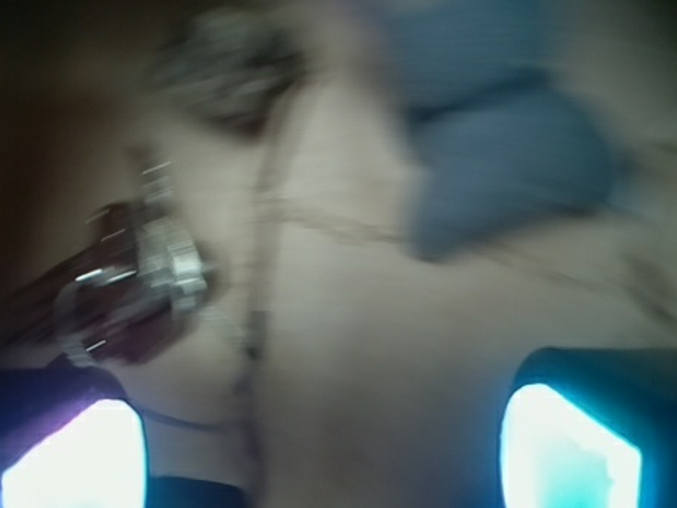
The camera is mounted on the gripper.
Of the spot at pixel <573, 265> and the spot at pixel <425, 110>, which sits deeper in the scene?
Answer: The spot at pixel <573, 265>
What's the camera depth reading for the spot at pixel <645, 34>? (in inches)
Answer: 5.0 inches
If you measured straight from the spot at pixel <294, 378> to the spot at pixel <445, 370> with a ruler, what would you get? (in inches)
Answer: 1.6 inches
does the spot at pixel <218, 450> exceed 9 inches in distance from the camera
Write 1 for yes and 0 for no.
Answer: 0
